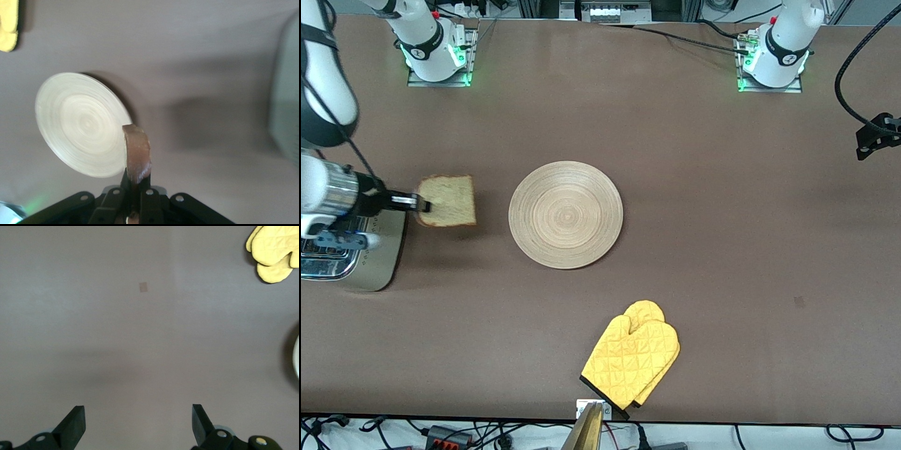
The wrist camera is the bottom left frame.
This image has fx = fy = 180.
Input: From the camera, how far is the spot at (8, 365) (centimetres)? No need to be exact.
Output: About 62 cm from the camera.
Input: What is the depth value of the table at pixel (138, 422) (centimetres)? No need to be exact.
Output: Around 63 cm.
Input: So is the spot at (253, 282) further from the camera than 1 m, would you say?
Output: no
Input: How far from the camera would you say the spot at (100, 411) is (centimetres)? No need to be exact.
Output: Somewhere near 63 cm.
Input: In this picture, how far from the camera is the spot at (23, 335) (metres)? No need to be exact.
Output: 0.61 m from the camera.
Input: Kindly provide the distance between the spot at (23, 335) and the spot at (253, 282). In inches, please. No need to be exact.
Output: Close to 30 in.
